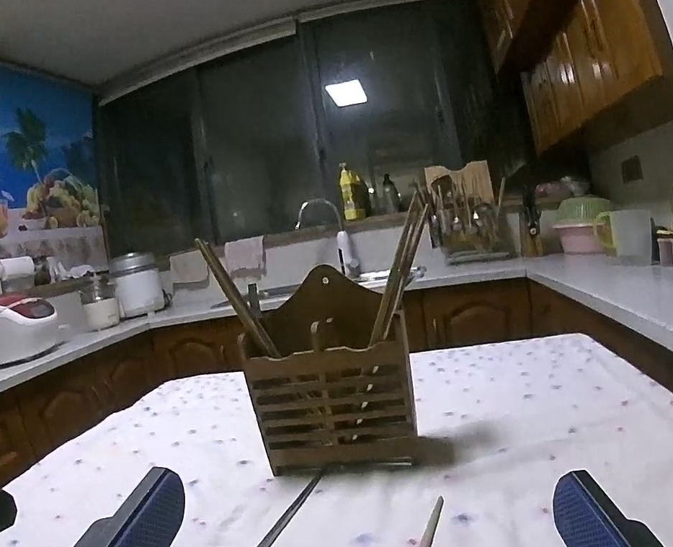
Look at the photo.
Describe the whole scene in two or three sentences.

A kitchen has pale counters over brown wooden cabinets running along the walls, with dark windows behind the sink. In the foreground, a table with a white speckled cloth holds a brown slatted holder with sticks in it, and two more thin sticks lie on the cloth. A colourful beach and fruit picture covers part of the left wall.

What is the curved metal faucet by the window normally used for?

It is used to run water into the sink.

Looking at this photo, is the slatted wooden utensil holder at x=332, y=398 or the spot at x=385, y=143 farther from where the picture was taken?

The spot at x=385, y=143.

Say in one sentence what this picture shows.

A brown slatted holder with long sticks in it stands on a cloth-covered table in a kitchen, seen from between two gripper fingers.

